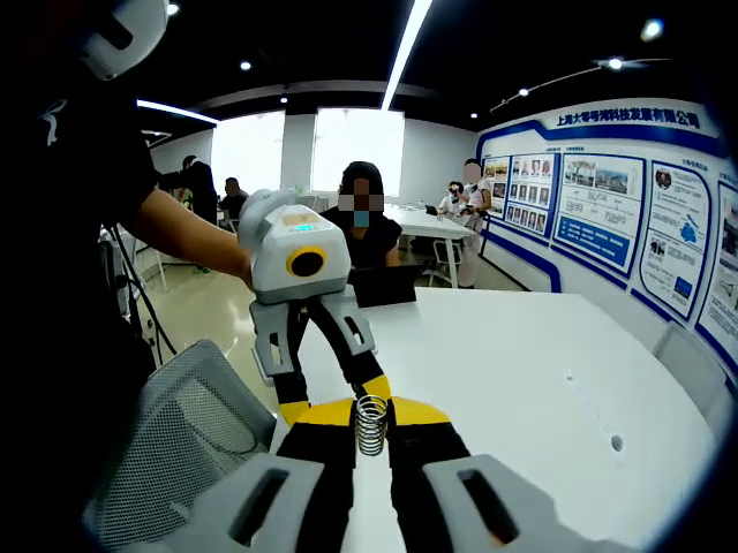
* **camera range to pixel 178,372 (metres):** 0.2
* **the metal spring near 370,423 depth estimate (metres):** 0.1
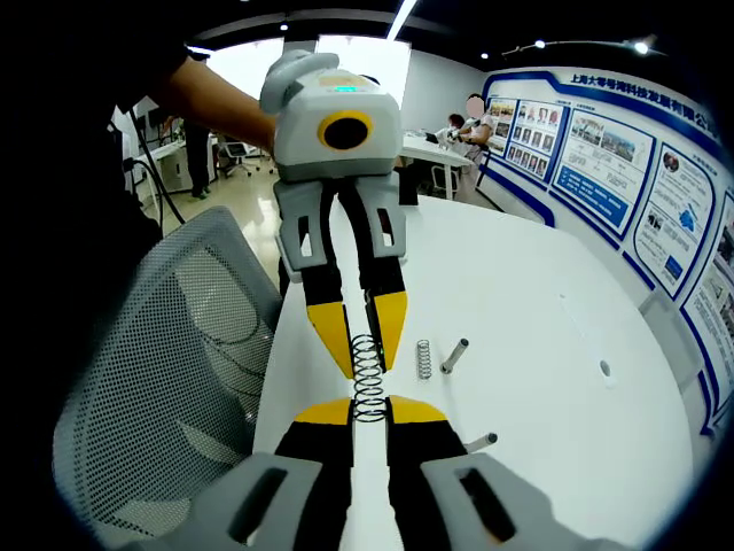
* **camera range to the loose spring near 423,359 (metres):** 0.3
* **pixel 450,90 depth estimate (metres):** 3.3
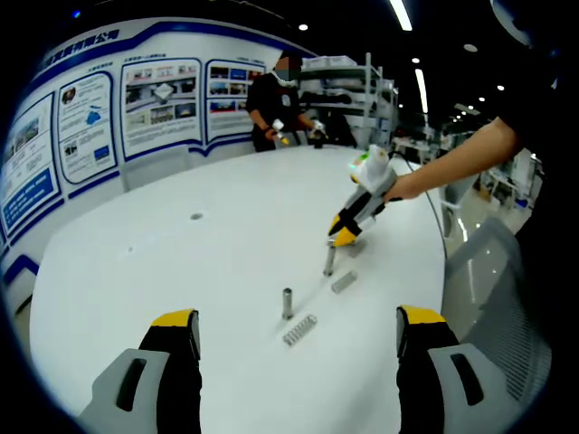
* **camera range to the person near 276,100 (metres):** 1.3
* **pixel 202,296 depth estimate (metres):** 0.3
